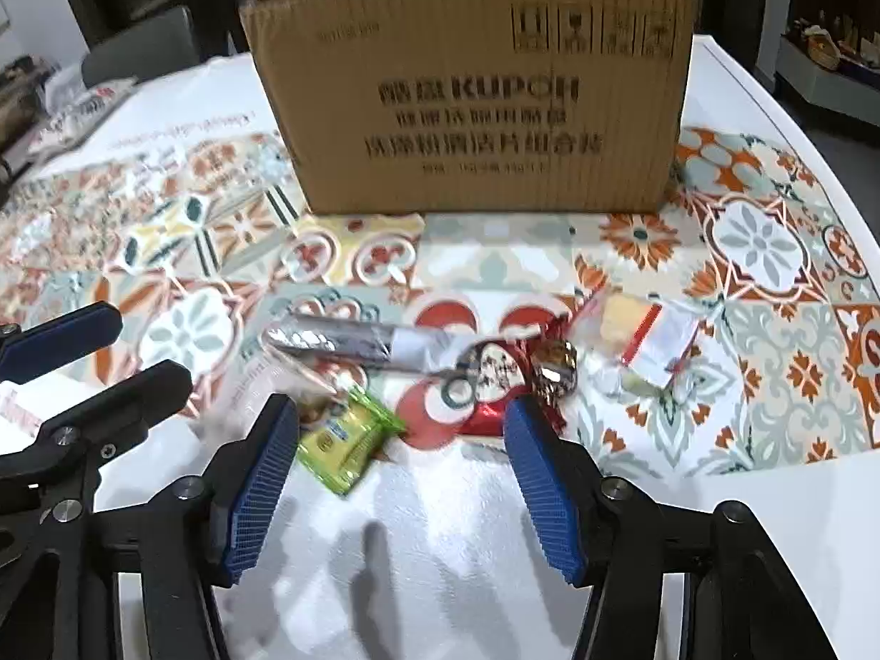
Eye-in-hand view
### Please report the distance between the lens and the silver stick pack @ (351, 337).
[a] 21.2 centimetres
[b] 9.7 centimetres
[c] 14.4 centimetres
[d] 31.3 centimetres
a

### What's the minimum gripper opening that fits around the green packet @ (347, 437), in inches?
1.1 inches

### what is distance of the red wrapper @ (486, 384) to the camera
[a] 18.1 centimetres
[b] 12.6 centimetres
a

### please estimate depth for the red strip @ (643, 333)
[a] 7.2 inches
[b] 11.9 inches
a

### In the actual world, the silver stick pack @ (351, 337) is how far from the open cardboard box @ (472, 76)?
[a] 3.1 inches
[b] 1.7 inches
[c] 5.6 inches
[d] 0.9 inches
c

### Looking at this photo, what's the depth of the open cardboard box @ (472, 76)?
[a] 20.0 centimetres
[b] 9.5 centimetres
a

